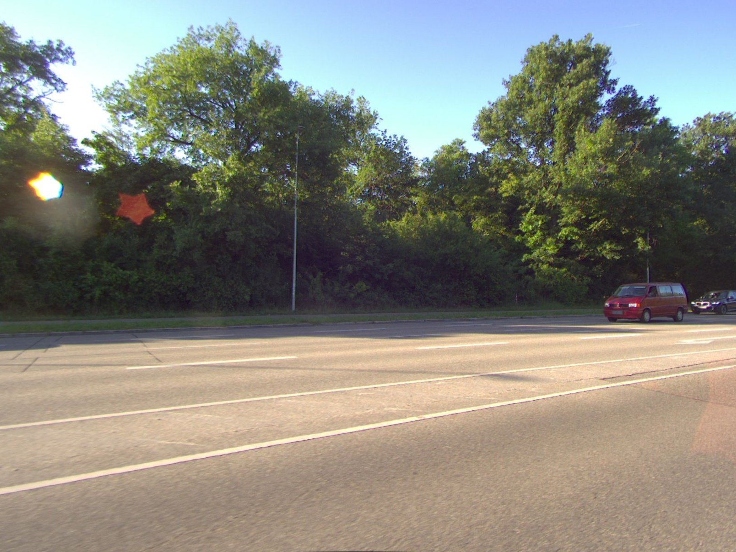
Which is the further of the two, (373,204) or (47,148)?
(373,204)

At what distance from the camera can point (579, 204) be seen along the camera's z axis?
36.8m

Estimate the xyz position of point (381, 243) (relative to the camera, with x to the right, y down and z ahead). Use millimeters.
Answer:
(865, -2072, 29704)

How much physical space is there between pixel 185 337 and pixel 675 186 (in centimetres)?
3695

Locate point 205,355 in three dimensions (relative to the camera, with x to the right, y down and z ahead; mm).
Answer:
(-3037, 1441, 8446)

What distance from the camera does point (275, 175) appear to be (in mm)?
25662

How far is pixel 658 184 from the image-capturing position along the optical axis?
36196mm

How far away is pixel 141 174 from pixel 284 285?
9.62m

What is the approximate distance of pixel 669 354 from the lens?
9.71 metres

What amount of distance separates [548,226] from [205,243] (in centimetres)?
2839

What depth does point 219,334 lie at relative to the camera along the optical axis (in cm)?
1280

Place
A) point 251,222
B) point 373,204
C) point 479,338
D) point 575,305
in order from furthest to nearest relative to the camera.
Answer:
point 373,204
point 575,305
point 251,222
point 479,338

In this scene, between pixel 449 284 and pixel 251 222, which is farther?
pixel 449 284

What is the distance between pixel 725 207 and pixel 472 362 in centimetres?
4425

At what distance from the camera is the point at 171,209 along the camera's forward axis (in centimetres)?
2495

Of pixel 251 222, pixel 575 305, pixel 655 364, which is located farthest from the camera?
pixel 575 305

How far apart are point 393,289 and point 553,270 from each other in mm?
14316

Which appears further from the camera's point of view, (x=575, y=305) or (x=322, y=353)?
(x=575, y=305)

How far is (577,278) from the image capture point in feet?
122

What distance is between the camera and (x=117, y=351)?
9.17 metres

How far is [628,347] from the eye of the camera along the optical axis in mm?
10793

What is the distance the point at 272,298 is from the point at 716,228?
4085cm

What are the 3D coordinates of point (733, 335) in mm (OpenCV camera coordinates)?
(11098, 1726, 13871)
